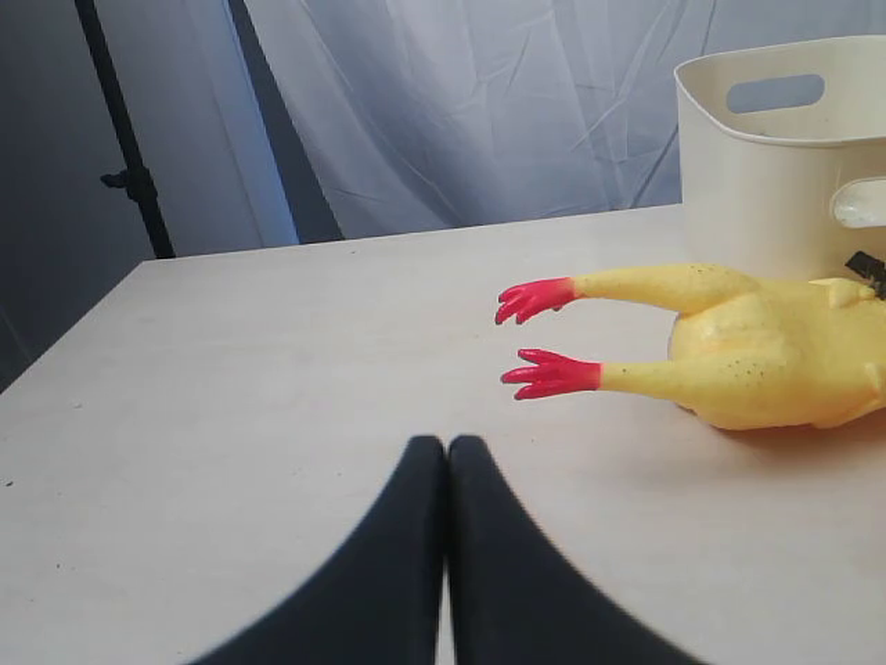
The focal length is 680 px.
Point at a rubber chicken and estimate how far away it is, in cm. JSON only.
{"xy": [748, 363], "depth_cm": 33.5}
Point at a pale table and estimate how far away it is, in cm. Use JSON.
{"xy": [278, 403], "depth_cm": 48.0}
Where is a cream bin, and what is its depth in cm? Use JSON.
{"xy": [753, 179], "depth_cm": 39.1}
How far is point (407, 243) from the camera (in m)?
0.690
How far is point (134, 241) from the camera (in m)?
1.147
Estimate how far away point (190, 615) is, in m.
0.337
